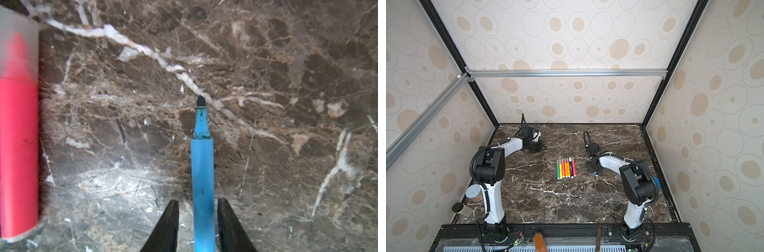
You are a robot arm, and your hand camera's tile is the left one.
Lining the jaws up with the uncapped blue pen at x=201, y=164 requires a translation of 2 millimeters to the right and 26 millimeters up.
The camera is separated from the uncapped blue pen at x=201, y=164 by 92 millimeters.
